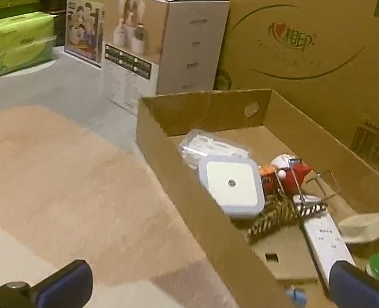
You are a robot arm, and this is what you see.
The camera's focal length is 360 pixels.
Q1. Which would the camera see as farther away: the surface at column 225, row 143 or the surface at column 32, row 253? Reply in plain English.
A1. From the camera's viewpoint, the farther of the surface at column 225, row 143 and the surface at column 32, row 253 is the surface at column 225, row 143.

Q2. Depth of the surface at column 190, row 17 from the viewer? Reply in plain English.
A2. The surface at column 190, row 17 has a depth from the camera of 46.4 cm.

Q3. Which is farther out, the surface at column 139, row 58 or the surface at column 370, row 249? Reply in plain English.
A3. Of the surface at column 139, row 58 and the surface at column 370, row 249, the more remote from the camera is the surface at column 139, row 58.

Q4. Can you tell how far the surface at column 194, row 235 is from the camera? Reply in plain English.
A4. The camera sees the surface at column 194, row 235 at a depth of 34.4 cm.

Q5. Depth estimate for the surface at column 260, row 198, please. Reply in plain English.
A5. The surface at column 260, row 198 lies at roughly 34.7 cm from the camera.

Q6. Checking: how far is the surface at column 370, row 249 from the surface at column 190, row 17? Reply in plain English.
A6. Between the surface at column 370, row 249 and the surface at column 190, row 17, the distance is 36.2 cm.

Q7. Measure the straight-line distance from the surface at column 225, row 143 to the surface at column 139, row 58. Reply in plain English.
A7. A straight line from the surface at column 225, row 143 to the surface at column 139, row 58 would be 17.0 cm long.

